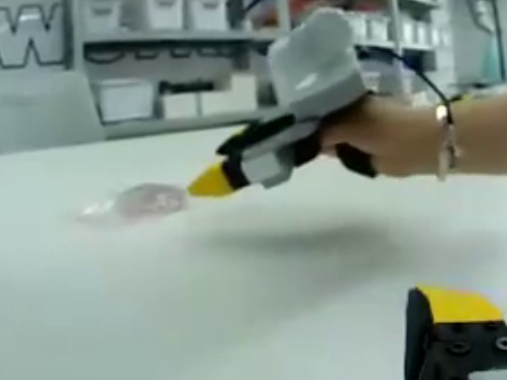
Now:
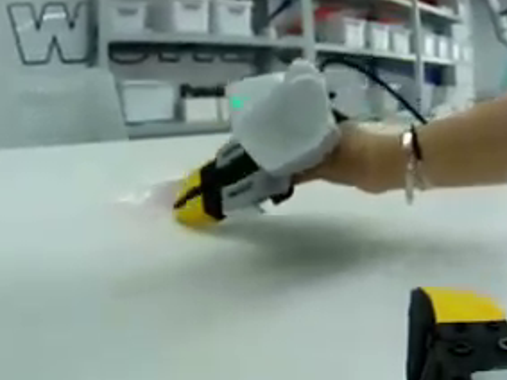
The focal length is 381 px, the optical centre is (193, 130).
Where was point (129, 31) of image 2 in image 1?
[104, 30]
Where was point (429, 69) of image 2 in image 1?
[408, 55]
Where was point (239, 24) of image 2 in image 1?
[214, 18]
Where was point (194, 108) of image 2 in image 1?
[173, 105]
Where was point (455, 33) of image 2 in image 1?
[434, 18]
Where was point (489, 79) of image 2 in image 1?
[469, 64]
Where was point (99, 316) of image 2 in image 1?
[57, 320]
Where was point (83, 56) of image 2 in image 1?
[59, 58]
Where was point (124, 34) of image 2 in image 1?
[99, 34]
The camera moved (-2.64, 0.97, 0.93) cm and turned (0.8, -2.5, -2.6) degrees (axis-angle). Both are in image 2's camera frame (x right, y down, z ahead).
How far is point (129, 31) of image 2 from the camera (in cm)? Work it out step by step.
Same point in image 1: (104, 30)
Lens distortion: small
With the camera's turn undone = (104, 30) rotated by (-0.8, 2.5, 2.6) degrees = (126, 33)
Parallax in x = 126 - 129 = -3 px, too small to triangulate
Depth by eye ≈ 239.9 cm
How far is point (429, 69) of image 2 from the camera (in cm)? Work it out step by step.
Same point in image 1: (408, 55)
Lens distortion: too large to triangulate
Depth by eye ≈ 378.6 cm
